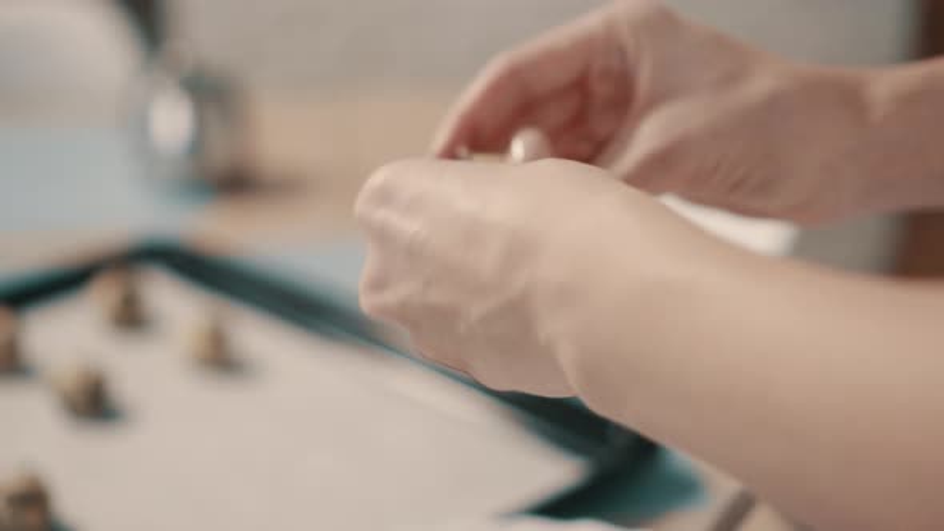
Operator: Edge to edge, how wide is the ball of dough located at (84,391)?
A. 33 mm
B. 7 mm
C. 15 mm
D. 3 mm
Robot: A.
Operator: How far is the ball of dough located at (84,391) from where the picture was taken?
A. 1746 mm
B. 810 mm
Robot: B.
